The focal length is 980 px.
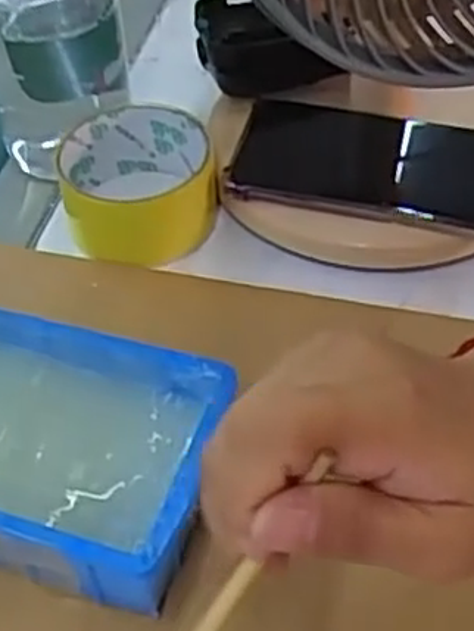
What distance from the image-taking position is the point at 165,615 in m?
0.38

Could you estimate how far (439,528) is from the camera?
25.3 cm

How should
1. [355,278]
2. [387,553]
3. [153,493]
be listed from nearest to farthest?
[387,553], [153,493], [355,278]

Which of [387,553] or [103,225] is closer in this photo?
[387,553]

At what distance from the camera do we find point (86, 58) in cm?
53.1

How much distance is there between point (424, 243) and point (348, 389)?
25.4 cm

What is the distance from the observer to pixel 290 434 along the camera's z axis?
240 mm

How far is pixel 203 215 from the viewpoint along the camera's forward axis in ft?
1.74

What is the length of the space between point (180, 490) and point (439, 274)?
20.5cm

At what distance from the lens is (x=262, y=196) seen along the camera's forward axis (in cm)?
50.1

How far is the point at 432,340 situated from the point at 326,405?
0.25m

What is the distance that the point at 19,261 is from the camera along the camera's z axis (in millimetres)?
517

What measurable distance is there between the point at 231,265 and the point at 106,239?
0.247 feet

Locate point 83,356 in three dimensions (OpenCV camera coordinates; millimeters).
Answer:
(-65, 17, 414)

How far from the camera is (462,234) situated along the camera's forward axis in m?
0.49

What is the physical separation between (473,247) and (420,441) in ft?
0.85

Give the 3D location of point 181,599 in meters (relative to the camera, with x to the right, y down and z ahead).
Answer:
(-0.021, 0.109, 0.378)

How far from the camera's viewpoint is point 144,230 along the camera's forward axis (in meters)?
0.53

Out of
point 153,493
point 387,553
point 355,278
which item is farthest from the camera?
point 355,278

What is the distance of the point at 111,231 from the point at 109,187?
1.87 inches

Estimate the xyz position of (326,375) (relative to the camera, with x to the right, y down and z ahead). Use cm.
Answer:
(2.4, 1.6, 26.2)
